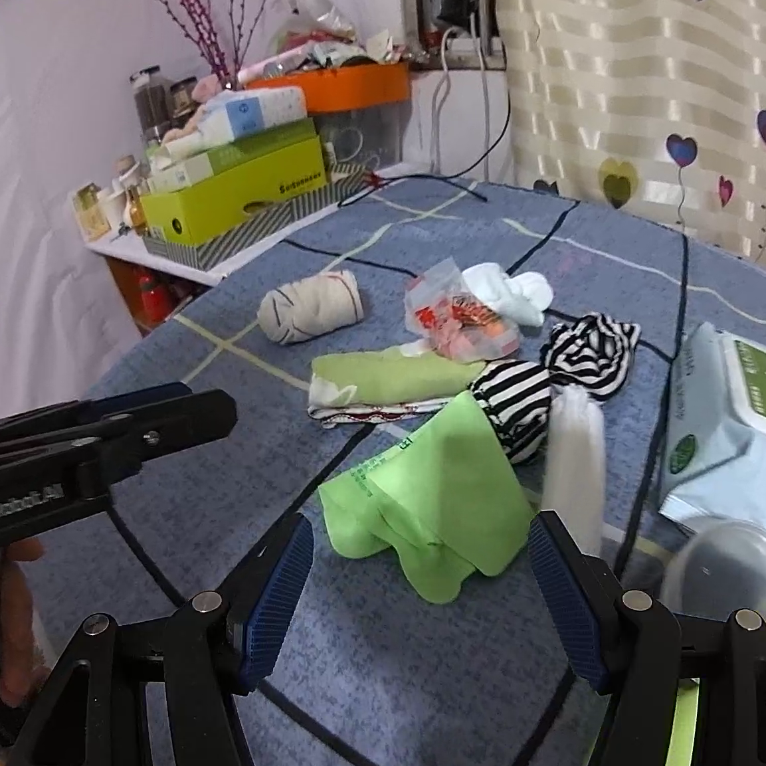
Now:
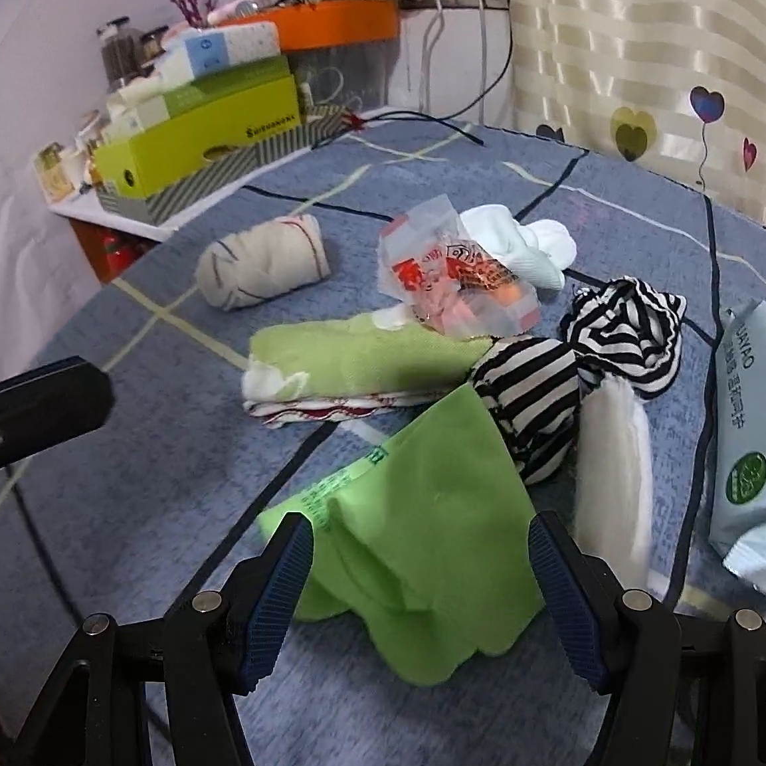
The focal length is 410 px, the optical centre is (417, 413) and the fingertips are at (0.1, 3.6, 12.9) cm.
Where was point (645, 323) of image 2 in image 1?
[602, 346]
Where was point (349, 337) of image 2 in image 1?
[383, 362]
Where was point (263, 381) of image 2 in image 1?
[323, 392]
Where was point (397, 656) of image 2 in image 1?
[419, 581]
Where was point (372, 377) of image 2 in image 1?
[401, 389]
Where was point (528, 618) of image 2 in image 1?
[514, 551]
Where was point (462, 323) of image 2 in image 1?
[463, 351]
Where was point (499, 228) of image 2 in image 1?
[492, 281]
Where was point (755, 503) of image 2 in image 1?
[687, 471]
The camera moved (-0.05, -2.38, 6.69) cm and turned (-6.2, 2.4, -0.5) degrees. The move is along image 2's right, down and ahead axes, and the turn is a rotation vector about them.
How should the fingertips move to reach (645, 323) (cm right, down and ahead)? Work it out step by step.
Match in image 1: (602, 346)
Lens distortion: too large to triangulate
Estimated depth ≈ 16.8 cm
Right of the camera ≈ 10.7 cm
Down from the camera ≈ -4.2 cm
From the fingertips = (right, down, depth) − fingertips = (10.7, -4.2, 16.8) − (0.1, 3.6, 12.9) = (10.6, -7.8, 3.9) cm
Would the fingertips close on that exact spot? no
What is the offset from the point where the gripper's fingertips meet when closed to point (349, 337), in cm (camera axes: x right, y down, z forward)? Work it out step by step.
Match in image 1: (383, 362)
Lens distortion: too large to triangulate
Estimated depth ≈ 16.4 cm
Right of the camera = (x − centre x) × depth ÷ focal length = (349 − 417) × 16.4 ÷ 410 = -2.7 cm
Down from the camera = (y − centre y) × depth ÷ focal length = (337 − 413) × 16.4 ÷ 410 = -3.0 cm
From the fingertips = (right, down, depth) − fingertips = (-2.7, -3.0, 16.4) − (0.1, 3.6, 12.9) = (-2.8, -6.6, 3.5) cm
Would the fingertips close on that exact spot? no
